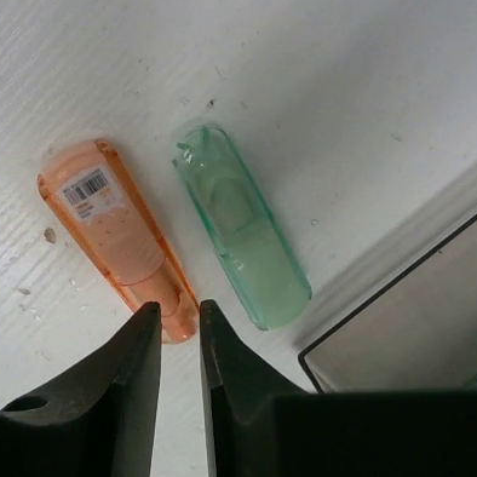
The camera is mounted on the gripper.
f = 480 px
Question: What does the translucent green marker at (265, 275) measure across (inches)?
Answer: Maybe 0.9 in.

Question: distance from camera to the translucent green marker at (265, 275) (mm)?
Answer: About 192 mm from the camera.

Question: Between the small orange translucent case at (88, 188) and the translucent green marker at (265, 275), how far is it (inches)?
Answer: Roughly 3.2 in in a straight line.

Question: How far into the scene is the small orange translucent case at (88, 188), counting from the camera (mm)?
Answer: Depth: 146 mm.

